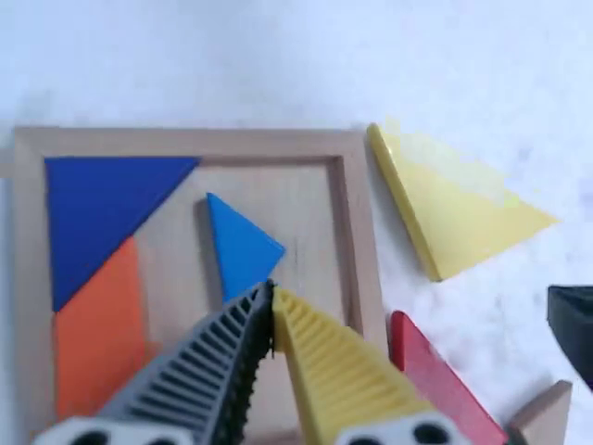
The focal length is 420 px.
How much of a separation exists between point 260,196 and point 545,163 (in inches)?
5.55

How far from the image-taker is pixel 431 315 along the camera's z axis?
17.6cm

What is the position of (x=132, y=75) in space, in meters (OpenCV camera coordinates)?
(-0.061, -0.055, 0.156)

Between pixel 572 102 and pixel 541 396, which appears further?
pixel 572 102

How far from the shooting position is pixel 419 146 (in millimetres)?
185

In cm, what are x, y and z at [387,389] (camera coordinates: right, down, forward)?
(1.8, 3.3, 8.4)

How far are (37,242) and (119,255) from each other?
0.026m

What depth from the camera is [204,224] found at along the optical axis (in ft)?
0.509

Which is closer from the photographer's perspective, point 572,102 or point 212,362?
point 212,362

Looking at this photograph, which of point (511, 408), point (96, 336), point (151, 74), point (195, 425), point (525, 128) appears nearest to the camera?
point (195, 425)

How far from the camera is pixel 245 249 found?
0.500ft

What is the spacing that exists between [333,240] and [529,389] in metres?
0.110

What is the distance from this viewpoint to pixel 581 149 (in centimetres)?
21.0

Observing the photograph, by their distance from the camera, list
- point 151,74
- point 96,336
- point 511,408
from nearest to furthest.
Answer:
point 96,336, point 151,74, point 511,408

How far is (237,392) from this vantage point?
8.9 centimetres

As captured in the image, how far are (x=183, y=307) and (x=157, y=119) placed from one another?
7.0cm

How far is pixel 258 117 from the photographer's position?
0.549 ft

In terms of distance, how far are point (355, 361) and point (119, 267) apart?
85 mm

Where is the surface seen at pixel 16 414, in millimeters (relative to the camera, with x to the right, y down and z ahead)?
(-89, 61, 132)

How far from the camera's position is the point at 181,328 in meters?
0.148

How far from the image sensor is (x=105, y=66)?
0.503 feet

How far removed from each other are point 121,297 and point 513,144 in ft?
0.598

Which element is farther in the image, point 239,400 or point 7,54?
point 7,54
